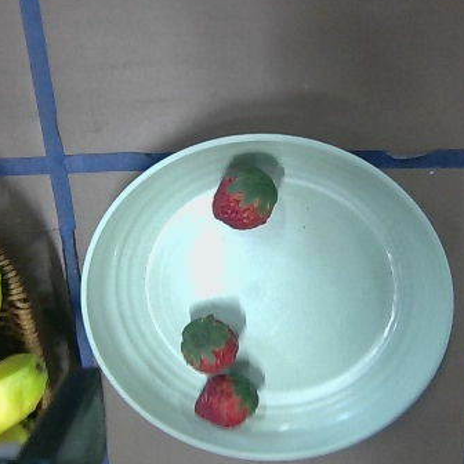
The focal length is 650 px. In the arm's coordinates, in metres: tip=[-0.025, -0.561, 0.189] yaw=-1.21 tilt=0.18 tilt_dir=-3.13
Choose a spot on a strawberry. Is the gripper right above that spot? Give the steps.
Strawberry: pixel (246, 195)
Spot straight below the gripper: (301, 170)
Error right in the picture ≈ -0.025 m
Error up in the picture ≈ -0.008 m
Picture right, in the arm's axes = (cos(yaw), sin(yaw)) = (cos(-1.21), sin(-1.21)) = (0.353, -0.936)
Picture up, in the arm's axes = (-sin(yaw), cos(yaw)) = (0.936, 0.353)
Move = error right × picture right + error up × picture up = -0.025 × (0.353, -0.936) + (-0.008) × (0.936, 0.353) = (-0.016, 0.021) m
Target = tip + move = (-0.025, -0.561) + (-0.016, 0.021) = (-0.041, -0.540) m
Length of the move = √((-0.016)² + 0.021²) = 0.026 m
Lined up (within 0.02 m)? 0.026 ≥ 0.02, so no
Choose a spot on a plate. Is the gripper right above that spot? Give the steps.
Plate: pixel (336, 292)
Spot straight below the gripper: (301, 170)
Error right in the picture ≈ 0.020 m
Error up in the picture ≈ -0.073 m
Picture right, in the arm's axes = (cos(yaw), sin(yaw)) = (cos(-1.21), sin(-1.21)) = (0.353, -0.936)
Picture up, in the arm's axes = (-sin(yaw), cos(yaw)) = (0.936, 0.353)
Move = error right × picture right + error up × picture up = 0.020 × (0.353, -0.936) + (-0.073) × (0.936, 0.353) = (-0.061, -0.044) m
Target = tip + move = (-0.025, -0.561) + (-0.061, -0.044) = (-0.086, -0.605) m
Length of the move = √((-0.061)² + (-0.044)²) = 0.075 m
Lined up (within 0.02 m)? 0.075 ≥ 0.02, so no
